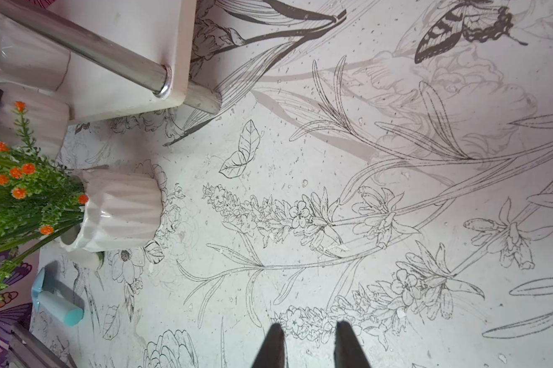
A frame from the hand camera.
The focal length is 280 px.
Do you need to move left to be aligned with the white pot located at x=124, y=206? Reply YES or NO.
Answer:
YES.
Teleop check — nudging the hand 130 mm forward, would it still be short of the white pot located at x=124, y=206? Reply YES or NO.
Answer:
YES.
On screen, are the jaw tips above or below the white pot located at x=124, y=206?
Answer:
Below.
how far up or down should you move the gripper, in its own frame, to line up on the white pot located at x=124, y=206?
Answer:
Down 81 mm.
